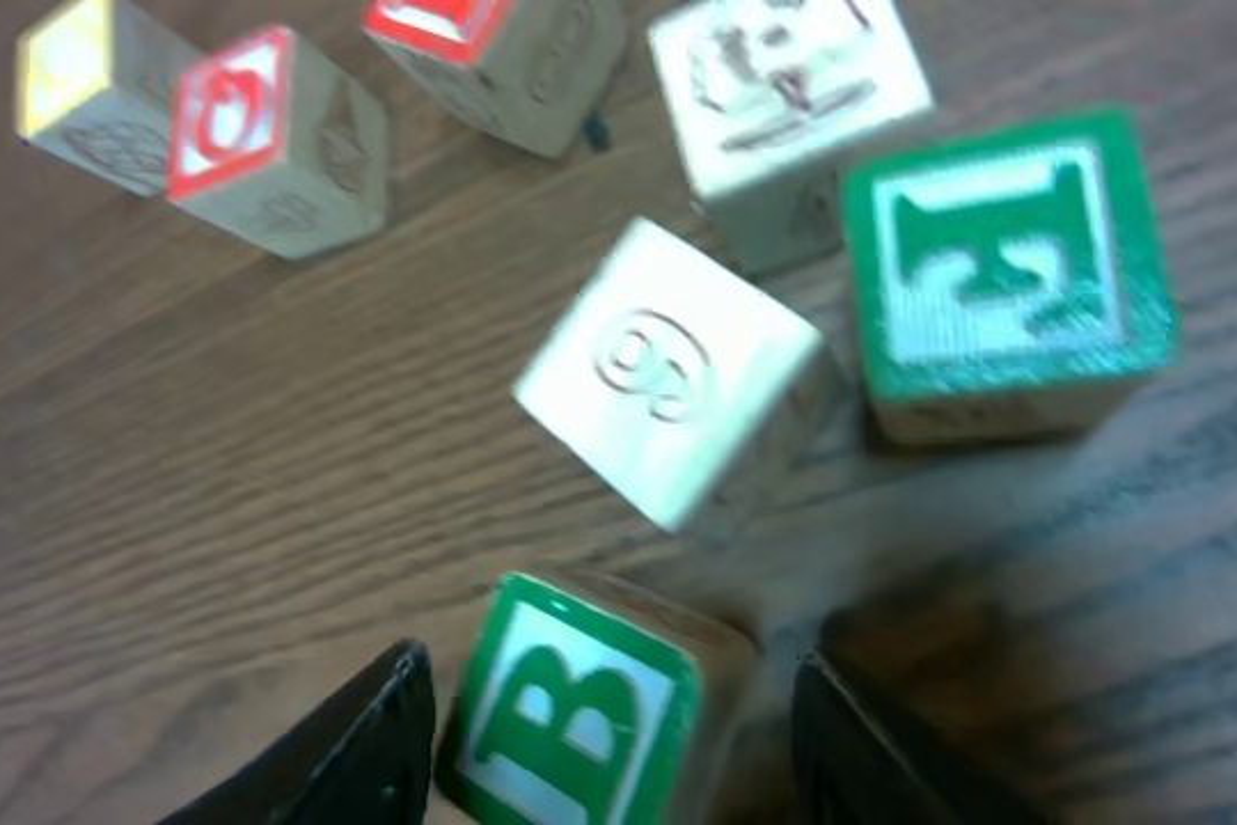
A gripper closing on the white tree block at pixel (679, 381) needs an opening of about 37 millimeters.
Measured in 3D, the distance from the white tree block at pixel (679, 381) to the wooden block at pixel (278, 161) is 89 millimeters.
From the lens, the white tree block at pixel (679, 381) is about 92 millimeters away.
